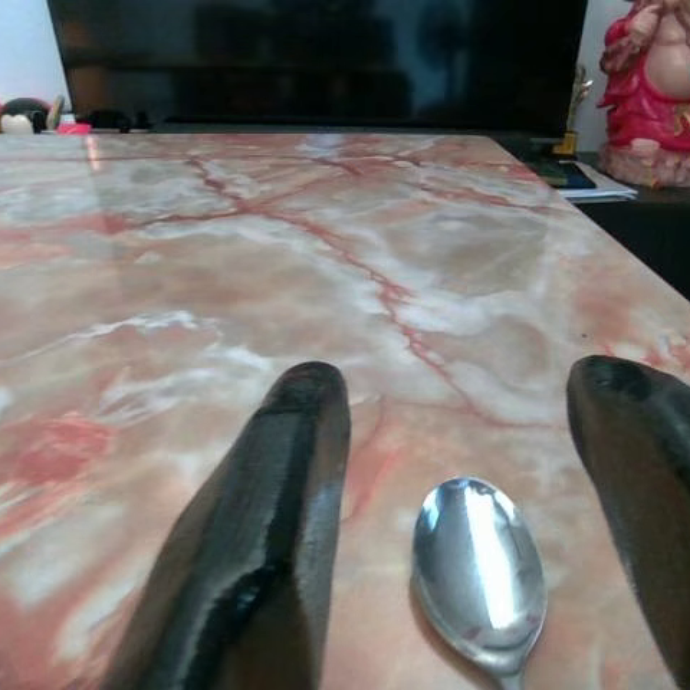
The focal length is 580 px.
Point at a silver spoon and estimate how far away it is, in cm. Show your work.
Location: (477, 568)
Edges: (411, 583), (545, 583)
Size in the image = 545 - 411 = 134 px
Real size ≈ 3.9 cm
Depth = focal length × real size / size in the image = 580 × 3.9 / 134 = 16.9 cm
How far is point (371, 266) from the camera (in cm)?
38.9
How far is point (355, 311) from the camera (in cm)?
33.4
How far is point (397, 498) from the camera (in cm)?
21.2
